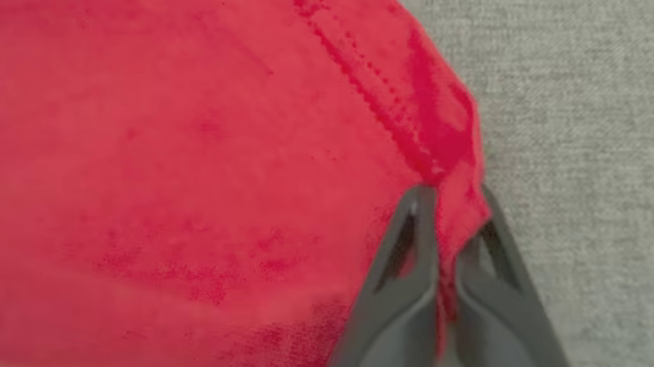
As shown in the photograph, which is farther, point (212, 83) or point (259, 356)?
point (212, 83)

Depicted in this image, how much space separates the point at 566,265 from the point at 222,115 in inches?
2.68

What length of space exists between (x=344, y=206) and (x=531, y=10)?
0.210 ft

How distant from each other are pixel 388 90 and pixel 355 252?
34 millimetres

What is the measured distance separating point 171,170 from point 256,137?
0.052ft

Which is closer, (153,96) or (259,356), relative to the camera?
(259,356)

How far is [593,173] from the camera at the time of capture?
0.102 m

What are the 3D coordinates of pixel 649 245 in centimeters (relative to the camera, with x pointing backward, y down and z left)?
(-9.3, 1.1, -5.3)

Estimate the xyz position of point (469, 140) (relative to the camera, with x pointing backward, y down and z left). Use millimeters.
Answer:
(-104, -7, -25)

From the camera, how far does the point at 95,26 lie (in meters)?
0.131

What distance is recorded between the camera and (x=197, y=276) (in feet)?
0.333

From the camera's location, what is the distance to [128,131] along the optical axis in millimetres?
118

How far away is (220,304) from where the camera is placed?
9.8cm

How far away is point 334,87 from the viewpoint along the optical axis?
0.390 ft

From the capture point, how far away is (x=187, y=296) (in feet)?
0.327

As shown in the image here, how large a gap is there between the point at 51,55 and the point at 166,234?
0.163ft

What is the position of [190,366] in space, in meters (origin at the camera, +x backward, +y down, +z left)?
(-0.091, 0.026, 0.019)

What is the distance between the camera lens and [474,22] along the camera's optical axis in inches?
5.02

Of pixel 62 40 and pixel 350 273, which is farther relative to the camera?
pixel 62 40

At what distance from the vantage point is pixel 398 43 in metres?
0.120

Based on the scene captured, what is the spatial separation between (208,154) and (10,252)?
0.112ft
